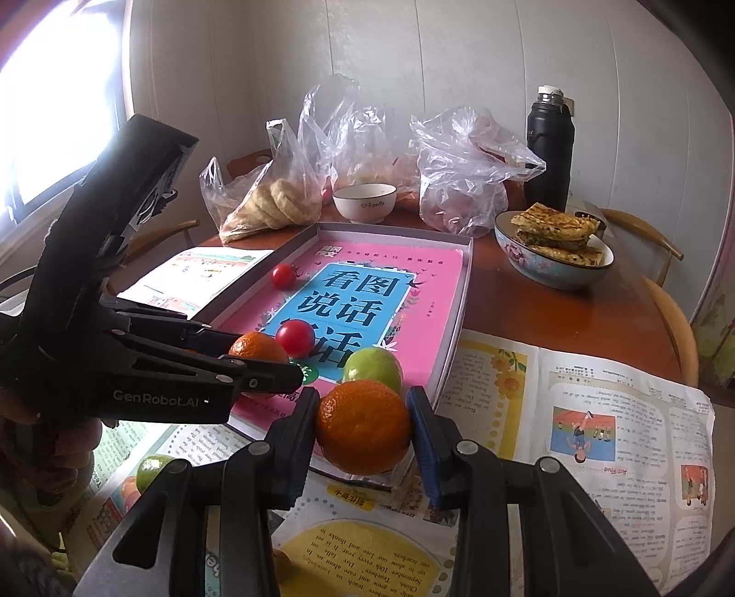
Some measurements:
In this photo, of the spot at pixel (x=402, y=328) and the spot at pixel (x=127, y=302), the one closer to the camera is the spot at pixel (x=127, y=302).
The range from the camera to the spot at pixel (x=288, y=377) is 15.4 centimeters.
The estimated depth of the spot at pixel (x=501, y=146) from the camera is 34.4 centimeters.
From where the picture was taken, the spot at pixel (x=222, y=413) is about 9.6 centimeters away.
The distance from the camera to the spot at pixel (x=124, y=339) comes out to 8.9 centimeters.
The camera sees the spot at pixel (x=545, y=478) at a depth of 5.8 centimeters.
